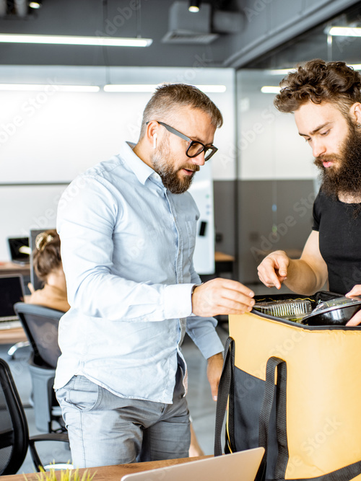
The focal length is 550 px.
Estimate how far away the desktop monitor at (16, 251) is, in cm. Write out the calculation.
Edges: (19, 237), (19, 263)
True size ≈ 29.2 cm
Size in pixels = 263 - 237 = 26 px
Depth = focal length * true size / size in pixels = 550 * 29.2 / 26 = 617.7 cm
